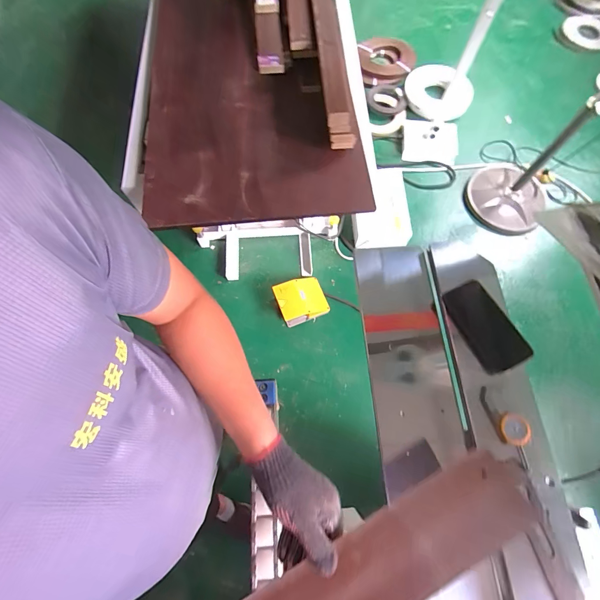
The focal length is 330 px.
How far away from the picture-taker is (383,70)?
1.945 m

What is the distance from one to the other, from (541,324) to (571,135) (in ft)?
2.830

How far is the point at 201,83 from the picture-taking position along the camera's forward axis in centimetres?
105.3

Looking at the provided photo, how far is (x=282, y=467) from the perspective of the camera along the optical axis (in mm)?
386

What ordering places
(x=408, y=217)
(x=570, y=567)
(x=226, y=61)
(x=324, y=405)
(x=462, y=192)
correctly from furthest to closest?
1. (x=462, y=192)
2. (x=408, y=217)
3. (x=324, y=405)
4. (x=226, y=61)
5. (x=570, y=567)

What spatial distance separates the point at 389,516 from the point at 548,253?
177.0cm

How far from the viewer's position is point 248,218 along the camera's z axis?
0.829 m

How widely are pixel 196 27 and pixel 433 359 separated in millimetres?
2500

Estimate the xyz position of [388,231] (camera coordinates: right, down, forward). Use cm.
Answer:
(43.4, -33.9, 160.6)

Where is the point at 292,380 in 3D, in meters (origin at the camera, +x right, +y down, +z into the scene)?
(-0.034, 0.355, 1.440)

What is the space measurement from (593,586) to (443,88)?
2.206 meters

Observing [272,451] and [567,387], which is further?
[567,387]

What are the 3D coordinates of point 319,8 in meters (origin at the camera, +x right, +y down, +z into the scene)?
(0.054, -0.828, 0.929)

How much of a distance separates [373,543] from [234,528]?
1.187 meters

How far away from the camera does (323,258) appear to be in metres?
1.627

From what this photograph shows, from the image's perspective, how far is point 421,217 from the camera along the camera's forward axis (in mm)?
1874

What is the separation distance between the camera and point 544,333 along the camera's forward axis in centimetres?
156.1

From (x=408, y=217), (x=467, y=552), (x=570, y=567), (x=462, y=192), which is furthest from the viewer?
(x=462, y=192)

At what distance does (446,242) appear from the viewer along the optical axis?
1.891 meters

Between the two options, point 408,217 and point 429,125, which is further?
point 429,125

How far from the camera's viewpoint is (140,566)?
313mm

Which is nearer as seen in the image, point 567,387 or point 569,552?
point 569,552

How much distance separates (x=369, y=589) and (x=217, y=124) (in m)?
1.034
